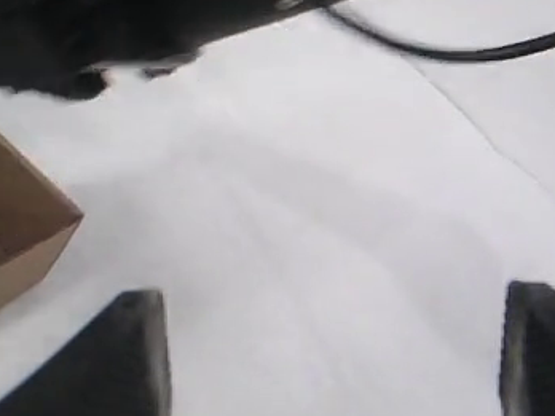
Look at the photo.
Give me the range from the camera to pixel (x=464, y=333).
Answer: 53.3 centimeters
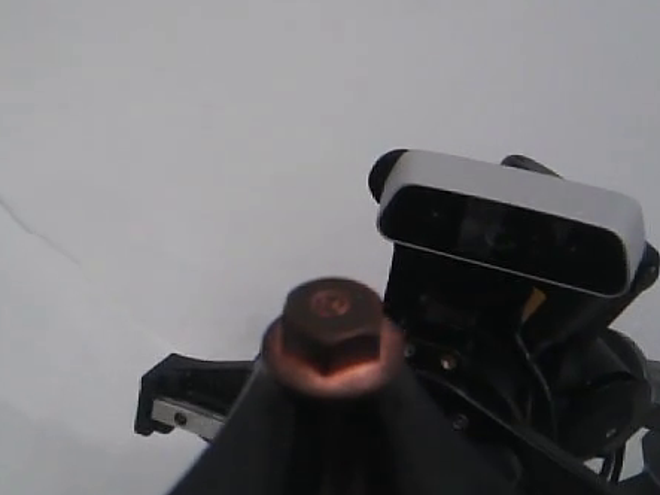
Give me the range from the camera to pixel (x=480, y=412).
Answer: 22.1 centimeters
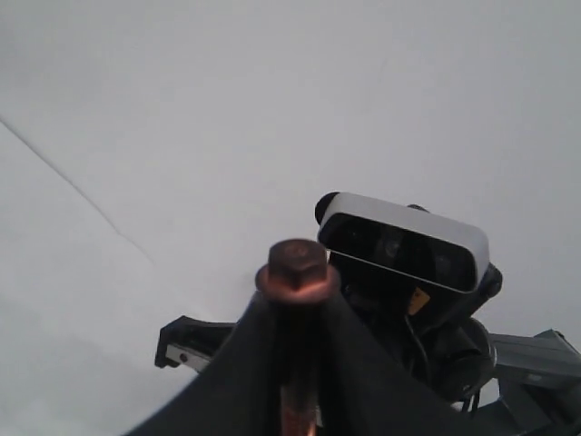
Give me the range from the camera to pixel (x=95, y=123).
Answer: 67.5 centimeters
